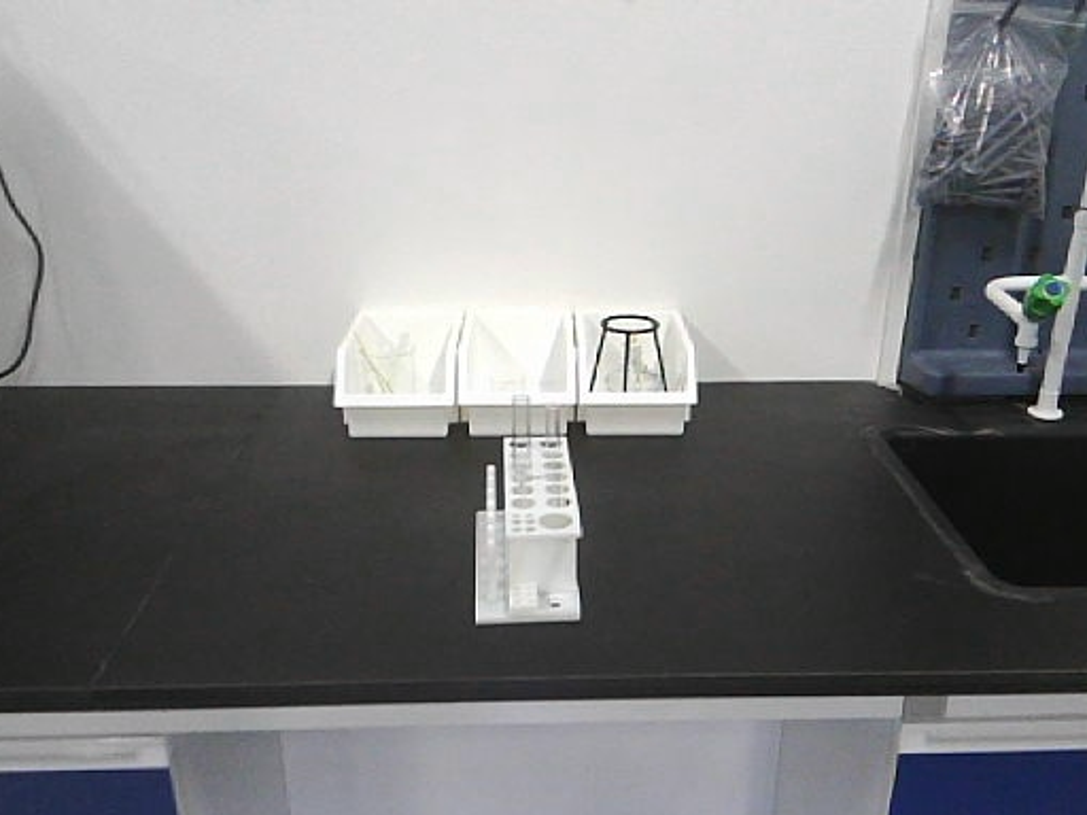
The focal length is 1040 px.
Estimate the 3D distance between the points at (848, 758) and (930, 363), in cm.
67.0
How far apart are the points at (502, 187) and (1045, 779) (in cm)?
100.6
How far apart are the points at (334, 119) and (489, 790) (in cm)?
94.1
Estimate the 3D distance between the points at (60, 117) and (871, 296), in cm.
116.1
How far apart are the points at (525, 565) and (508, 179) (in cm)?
68.2
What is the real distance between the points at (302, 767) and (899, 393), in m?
1.003
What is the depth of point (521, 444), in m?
1.075
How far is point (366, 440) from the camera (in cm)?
137.5
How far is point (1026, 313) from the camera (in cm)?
121.1
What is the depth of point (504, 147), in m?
1.433
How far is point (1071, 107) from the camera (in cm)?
140.1
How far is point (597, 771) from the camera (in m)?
1.426
